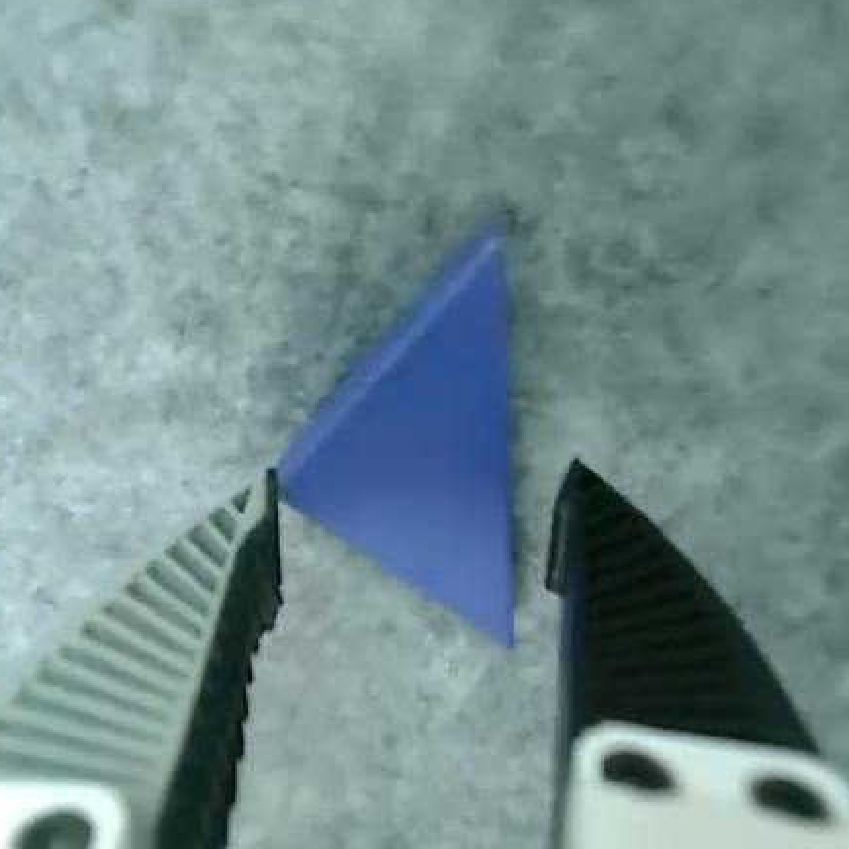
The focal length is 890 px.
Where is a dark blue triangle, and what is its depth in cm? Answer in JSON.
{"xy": [421, 441], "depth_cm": 12.0}
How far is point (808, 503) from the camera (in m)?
0.14
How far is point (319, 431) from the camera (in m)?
0.12
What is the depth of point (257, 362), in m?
0.12
